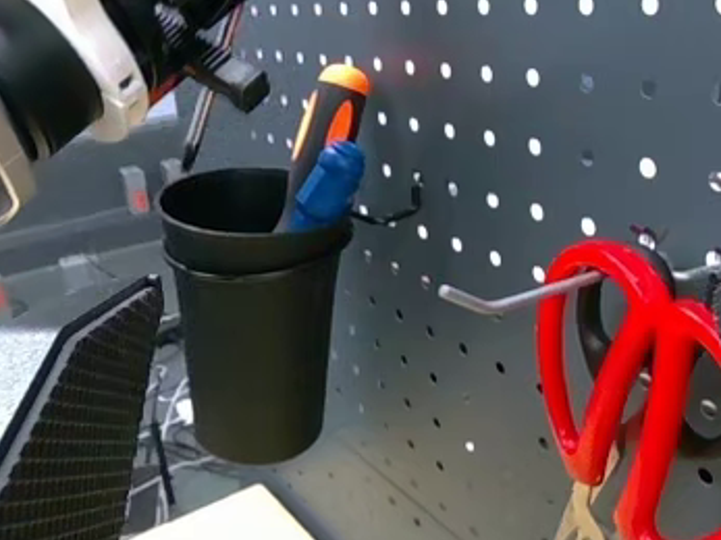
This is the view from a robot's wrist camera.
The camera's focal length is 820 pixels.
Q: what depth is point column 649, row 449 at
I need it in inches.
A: It's about 9.2in away.
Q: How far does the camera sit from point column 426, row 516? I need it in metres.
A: 0.434m.
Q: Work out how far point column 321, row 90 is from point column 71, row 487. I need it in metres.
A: I'd say 0.289m.
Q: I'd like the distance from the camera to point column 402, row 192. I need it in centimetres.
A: 35.9cm from the camera.
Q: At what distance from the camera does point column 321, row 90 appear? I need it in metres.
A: It's about 0.348m away.
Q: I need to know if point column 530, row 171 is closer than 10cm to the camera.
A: No.
